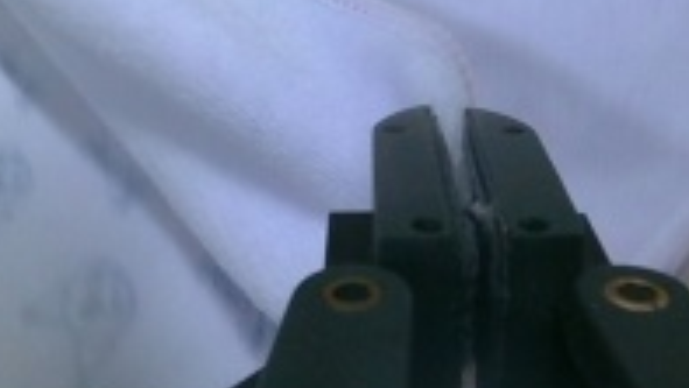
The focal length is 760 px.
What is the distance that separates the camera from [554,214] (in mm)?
82

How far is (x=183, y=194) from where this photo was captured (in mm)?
167

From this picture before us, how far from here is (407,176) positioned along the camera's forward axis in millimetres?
90

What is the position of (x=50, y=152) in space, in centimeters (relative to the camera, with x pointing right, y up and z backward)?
(-8.1, 1.2, -21.3)

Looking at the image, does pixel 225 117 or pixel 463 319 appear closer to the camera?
pixel 463 319

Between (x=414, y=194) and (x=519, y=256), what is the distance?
0.048 feet

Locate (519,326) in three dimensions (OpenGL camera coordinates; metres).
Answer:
(0.018, -0.014, -0.080)

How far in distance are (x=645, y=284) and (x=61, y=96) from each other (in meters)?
0.180

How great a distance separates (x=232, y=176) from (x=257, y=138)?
0.017 meters

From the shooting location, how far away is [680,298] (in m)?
0.070

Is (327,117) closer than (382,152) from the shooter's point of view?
No

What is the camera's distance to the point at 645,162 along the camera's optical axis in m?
0.169

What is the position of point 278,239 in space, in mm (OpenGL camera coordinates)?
(-13, -9, -151)

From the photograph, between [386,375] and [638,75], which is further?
[638,75]

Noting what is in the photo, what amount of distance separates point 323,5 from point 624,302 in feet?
0.330

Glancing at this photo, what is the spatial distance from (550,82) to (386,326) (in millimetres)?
128

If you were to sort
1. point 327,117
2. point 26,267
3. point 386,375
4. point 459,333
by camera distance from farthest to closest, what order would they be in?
point 26,267, point 327,117, point 459,333, point 386,375

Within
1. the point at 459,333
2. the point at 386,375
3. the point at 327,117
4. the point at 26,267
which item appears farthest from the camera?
the point at 26,267

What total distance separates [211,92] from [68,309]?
0.261 feet

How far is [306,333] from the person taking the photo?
6.7 cm

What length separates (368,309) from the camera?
7.0cm

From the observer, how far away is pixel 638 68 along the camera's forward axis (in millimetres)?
173

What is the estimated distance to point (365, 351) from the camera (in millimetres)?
65
